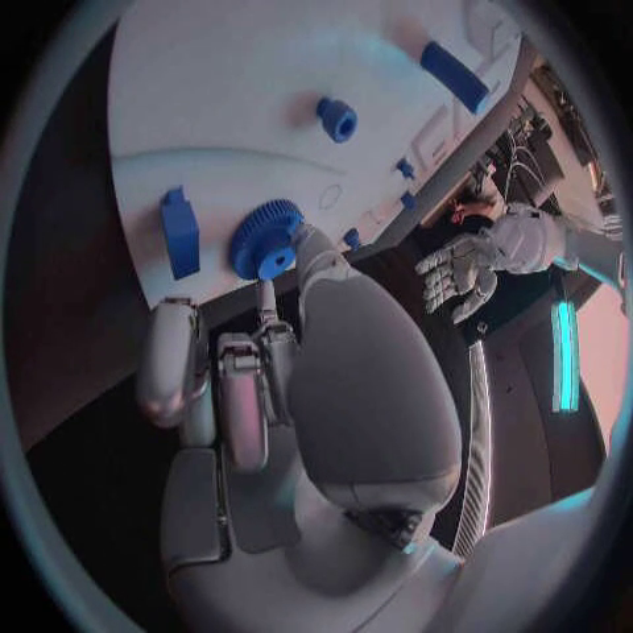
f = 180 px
How far does the camera sit from the gear at 269,240?
=> Along the camera's viewing axis, the gear at 269,240 is 10.8 centimeters out.
Compared to the spot at 292,214, how much farther from the lens is the spot at 352,187?
=> The camera's distance to the spot at 352,187 is greater than its distance to the spot at 292,214 by 3.7 centimeters.
How far from the spot at 253,236 is the gear at 269,240?
=> The gear at 269,240 and the spot at 253,236 sit about 1.1 centimeters from each other.
What depth would a depth sensor at the camera report for the spot at 253,236?
=> The estimated depth of the spot at 253,236 from the camera is 10.2 centimeters.
Need depth of the spot at 367,168 from the camera.
=> The camera depth at the spot at 367,168 is 13.2 centimeters.
